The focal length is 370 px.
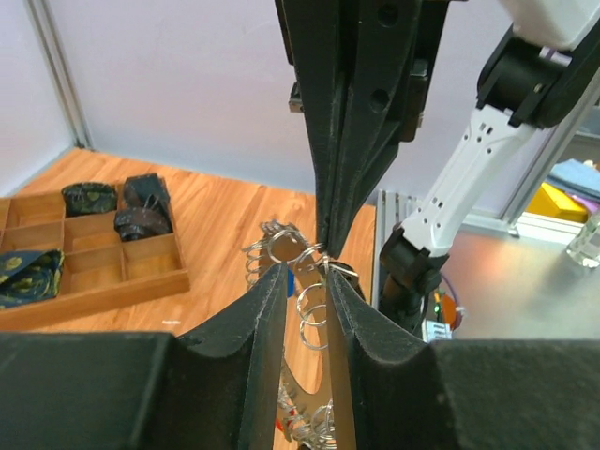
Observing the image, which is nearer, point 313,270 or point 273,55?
point 313,270

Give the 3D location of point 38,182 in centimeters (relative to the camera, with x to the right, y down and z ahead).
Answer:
(-55.0, -9.5, 74.5)

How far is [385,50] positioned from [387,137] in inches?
2.05

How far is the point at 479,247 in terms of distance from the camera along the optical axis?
2.454 feet

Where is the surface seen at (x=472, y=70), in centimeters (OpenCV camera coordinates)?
(30.2, -28.7, 66.0)

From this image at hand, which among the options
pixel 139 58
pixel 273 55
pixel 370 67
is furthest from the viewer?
pixel 139 58

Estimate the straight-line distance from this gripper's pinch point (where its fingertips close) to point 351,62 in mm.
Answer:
92

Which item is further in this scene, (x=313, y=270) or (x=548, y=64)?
(x=548, y=64)

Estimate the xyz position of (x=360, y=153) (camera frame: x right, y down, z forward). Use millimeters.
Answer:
(25, -34, 167)

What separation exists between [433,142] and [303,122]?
27.5cm

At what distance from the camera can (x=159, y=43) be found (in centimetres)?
71.7

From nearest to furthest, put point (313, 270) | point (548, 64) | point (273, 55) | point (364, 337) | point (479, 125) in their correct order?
point (364, 337), point (313, 270), point (548, 64), point (479, 125), point (273, 55)

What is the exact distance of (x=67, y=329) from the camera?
1.693 feet

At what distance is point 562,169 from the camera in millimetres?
1195

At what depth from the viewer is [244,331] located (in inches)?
3.19

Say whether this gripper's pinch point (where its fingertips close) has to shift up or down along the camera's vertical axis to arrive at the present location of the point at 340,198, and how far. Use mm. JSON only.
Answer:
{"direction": "up", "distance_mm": 33}

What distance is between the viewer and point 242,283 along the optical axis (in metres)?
0.614

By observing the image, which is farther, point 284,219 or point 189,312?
point 284,219

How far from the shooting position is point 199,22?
2.229 ft

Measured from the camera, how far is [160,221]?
0.604m

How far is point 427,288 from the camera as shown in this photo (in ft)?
1.709

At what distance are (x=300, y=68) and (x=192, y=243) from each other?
55.8 centimetres

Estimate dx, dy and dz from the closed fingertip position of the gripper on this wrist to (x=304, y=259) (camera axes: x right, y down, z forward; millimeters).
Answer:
(0, -3, 35)

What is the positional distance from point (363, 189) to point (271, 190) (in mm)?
618

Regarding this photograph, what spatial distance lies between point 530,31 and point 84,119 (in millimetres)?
902

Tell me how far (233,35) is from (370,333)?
73.0 centimetres

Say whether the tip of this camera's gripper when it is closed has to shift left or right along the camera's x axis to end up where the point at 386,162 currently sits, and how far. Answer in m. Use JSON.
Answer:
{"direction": "right", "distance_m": 0.047}
